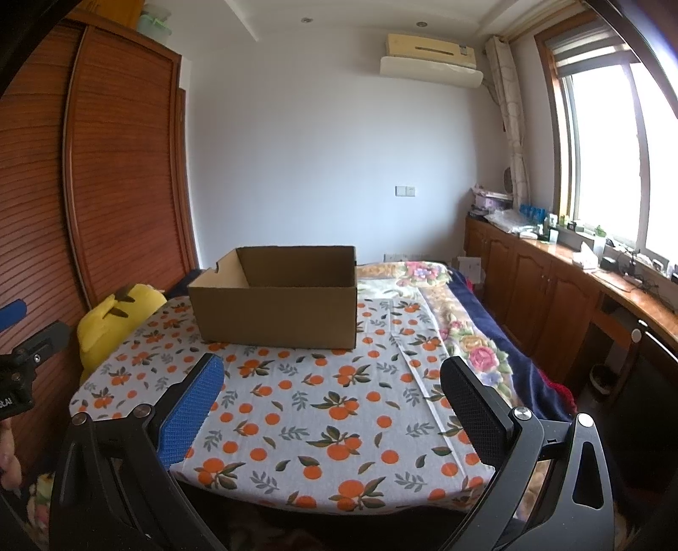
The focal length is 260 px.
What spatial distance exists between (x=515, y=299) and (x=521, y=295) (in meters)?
0.07

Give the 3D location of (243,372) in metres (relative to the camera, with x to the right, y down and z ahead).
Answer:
(-0.147, 0.151, 0.395)

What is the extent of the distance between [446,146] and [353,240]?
1.19 meters

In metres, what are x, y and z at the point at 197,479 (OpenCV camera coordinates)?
(-0.158, 0.232, 0.207)

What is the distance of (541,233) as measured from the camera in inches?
50.46

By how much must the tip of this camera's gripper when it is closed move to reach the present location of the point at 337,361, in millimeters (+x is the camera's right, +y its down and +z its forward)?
(8, 99, 294)

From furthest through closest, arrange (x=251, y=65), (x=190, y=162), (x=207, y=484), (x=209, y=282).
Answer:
(x=190, y=162), (x=251, y=65), (x=209, y=282), (x=207, y=484)

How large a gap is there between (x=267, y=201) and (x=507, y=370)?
2.10 m

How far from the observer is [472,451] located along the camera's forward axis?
23.6 centimetres

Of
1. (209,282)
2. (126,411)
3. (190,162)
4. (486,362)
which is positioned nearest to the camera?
(126,411)

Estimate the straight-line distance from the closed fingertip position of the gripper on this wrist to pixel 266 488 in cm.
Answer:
22.1

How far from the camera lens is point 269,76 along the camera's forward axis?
5.509 feet

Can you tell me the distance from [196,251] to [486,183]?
9.222 feet

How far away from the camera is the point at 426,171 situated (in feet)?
6.46

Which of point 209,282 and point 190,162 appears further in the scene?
point 190,162

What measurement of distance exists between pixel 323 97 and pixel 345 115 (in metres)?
0.25

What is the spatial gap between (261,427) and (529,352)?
63.59 inches

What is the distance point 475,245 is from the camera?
196.3 cm

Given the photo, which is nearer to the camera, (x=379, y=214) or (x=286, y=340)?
(x=286, y=340)

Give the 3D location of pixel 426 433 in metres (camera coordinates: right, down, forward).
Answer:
(0.120, 0.195, 0.277)

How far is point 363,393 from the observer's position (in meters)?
0.35

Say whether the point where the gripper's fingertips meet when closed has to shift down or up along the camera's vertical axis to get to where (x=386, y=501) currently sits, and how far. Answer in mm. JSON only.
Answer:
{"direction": "down", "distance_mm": 195}

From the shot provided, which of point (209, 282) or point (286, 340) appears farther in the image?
point (209, 282)

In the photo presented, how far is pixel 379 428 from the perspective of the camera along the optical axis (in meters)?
0.29

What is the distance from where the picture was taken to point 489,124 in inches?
67.92

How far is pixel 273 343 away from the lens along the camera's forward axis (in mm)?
455

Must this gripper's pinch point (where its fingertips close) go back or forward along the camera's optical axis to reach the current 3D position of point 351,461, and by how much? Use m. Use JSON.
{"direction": "forward", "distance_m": 0.120}
